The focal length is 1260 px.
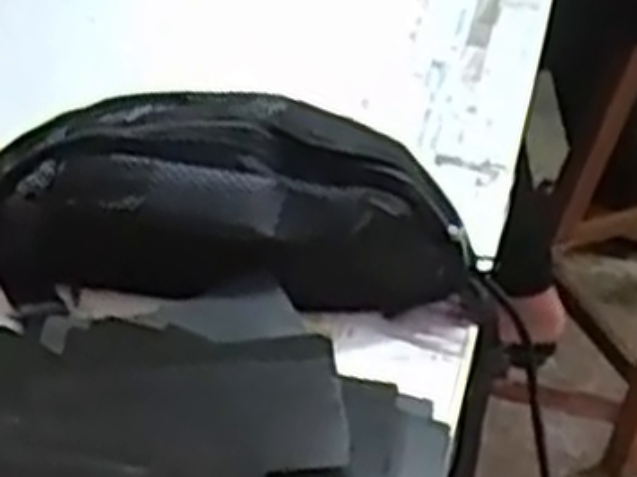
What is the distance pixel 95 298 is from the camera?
0.692 m

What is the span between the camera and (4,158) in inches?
29.12

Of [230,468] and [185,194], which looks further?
[185,194]

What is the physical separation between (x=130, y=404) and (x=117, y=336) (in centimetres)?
3.9

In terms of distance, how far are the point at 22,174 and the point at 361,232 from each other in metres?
0.197

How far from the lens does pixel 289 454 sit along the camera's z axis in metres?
0.596

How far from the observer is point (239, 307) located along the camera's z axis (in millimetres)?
657

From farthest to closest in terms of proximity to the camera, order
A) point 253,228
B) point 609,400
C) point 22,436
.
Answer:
point 609,400, point 253,228, point 22,436

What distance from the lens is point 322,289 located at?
69.1 centimetres

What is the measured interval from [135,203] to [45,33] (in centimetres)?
26.6

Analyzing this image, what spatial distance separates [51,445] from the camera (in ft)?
1.923

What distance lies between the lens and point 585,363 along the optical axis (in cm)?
163.6

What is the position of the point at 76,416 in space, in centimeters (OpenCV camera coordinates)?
(-11.6, 8.6, 59.7)

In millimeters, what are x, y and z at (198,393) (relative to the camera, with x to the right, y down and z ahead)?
(-59, 76, 612)

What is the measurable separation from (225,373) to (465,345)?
140 mm

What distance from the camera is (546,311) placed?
4.923ft

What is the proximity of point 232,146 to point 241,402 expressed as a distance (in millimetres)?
149

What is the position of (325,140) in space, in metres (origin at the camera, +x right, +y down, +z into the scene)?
(0.004, -0.054, 0.700)

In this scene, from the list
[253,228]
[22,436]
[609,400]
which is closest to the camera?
[22,436]

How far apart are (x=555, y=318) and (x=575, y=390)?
0.204 m

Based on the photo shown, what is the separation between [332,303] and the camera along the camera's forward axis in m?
0.691

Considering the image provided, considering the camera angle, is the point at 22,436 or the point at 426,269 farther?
the point at 426,269
